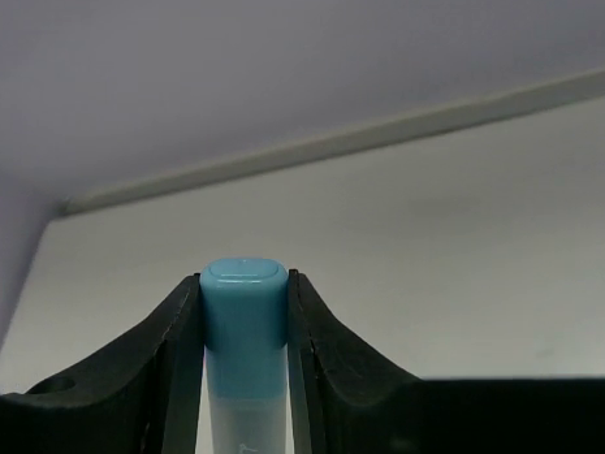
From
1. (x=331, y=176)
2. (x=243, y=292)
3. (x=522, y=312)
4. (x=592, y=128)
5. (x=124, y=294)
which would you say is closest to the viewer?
(x=243, y=292)

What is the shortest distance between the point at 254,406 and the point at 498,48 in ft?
1.253

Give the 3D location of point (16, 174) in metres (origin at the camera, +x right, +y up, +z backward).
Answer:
(-0.409, 0.074, -0.704)

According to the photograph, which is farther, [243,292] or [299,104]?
[299,104]

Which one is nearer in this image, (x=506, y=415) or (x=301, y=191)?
(x=506, y=415)

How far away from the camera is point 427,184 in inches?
17.53

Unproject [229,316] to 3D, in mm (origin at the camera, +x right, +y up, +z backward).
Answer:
(-19, -23, -133)

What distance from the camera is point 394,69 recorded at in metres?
0.459

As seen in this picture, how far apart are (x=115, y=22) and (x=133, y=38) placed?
21 millimetres

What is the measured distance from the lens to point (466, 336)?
37.0cm

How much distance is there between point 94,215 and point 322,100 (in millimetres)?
374

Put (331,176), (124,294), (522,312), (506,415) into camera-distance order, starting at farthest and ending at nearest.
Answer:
(124,294) > (331,176) > (522,312) > (506,415)

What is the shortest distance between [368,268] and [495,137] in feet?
0.493

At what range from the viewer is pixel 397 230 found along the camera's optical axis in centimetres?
43.8

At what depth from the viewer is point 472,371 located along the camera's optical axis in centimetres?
35.7

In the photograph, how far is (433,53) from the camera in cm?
43.7

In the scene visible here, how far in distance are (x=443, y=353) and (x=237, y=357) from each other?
0.267 meters

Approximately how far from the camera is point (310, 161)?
1.778 ft

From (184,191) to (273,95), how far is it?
0.182m

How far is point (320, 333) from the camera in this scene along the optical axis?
99 millimetres

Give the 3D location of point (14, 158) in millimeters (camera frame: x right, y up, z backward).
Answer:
(-396, 95, -677)

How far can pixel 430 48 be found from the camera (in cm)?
43.3

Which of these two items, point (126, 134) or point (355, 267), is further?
point (126, 134)
